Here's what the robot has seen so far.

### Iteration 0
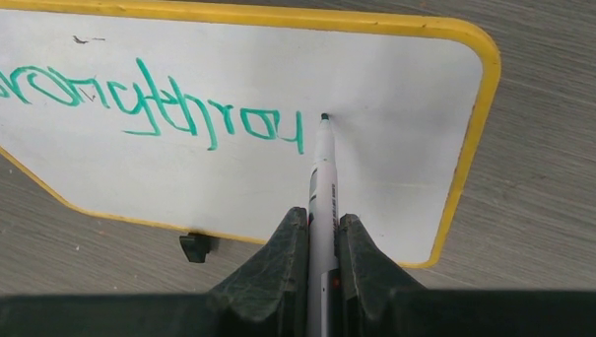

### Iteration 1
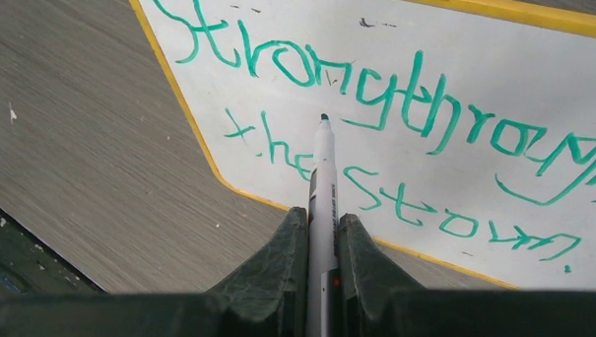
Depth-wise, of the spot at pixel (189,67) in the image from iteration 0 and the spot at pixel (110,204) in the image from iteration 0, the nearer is the spot at pixel (189,67) in the image from iteration 0.
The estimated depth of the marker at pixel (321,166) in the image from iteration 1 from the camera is 157 millimetres.
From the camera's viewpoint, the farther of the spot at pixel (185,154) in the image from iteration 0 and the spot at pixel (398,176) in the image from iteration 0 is the spot at pixel (185,154) in the image from iteration 0.
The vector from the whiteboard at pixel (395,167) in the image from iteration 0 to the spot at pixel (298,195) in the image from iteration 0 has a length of 71 millimetres.
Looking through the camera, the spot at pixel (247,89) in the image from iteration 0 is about 183 millimetres away.
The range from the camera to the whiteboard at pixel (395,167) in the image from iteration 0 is 204 millimetres.
